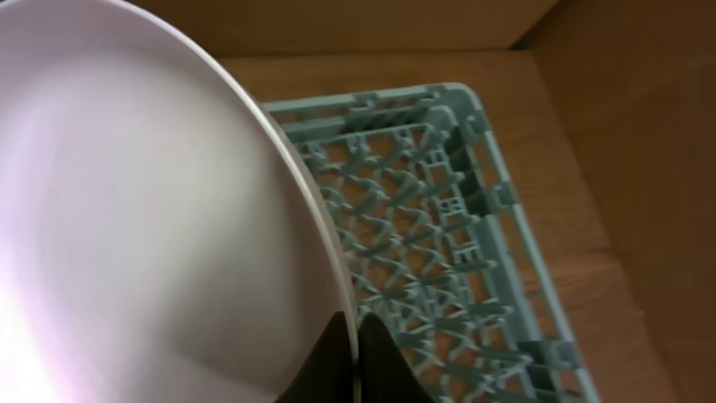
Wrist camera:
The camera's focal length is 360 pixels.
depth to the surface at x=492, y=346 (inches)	17.0
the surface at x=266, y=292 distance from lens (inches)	4.3
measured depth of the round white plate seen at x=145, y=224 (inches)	4.6
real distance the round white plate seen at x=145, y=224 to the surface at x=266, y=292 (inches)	1.8
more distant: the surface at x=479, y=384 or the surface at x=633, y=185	surface at x=633, y=185
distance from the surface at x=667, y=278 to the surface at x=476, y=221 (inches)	12.2
